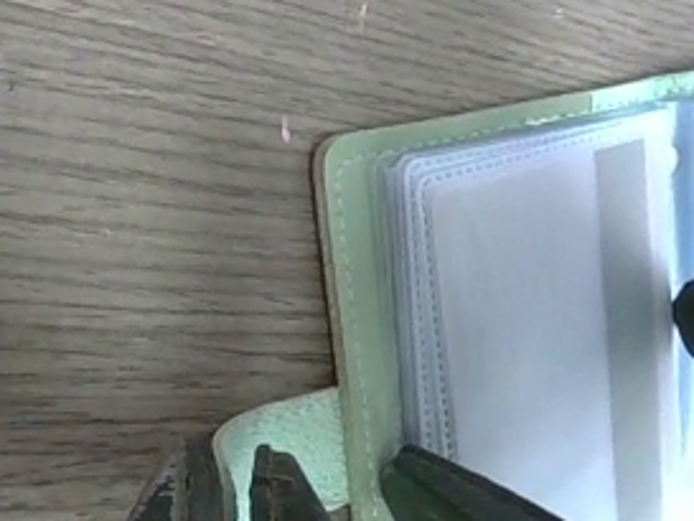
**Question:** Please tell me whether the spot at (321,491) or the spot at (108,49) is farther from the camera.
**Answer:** the spot at (321,491)

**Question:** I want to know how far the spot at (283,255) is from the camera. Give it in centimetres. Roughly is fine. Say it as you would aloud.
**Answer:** sixteen centimetres

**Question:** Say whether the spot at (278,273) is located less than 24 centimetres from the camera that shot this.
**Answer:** yes

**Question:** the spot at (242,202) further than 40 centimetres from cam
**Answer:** no

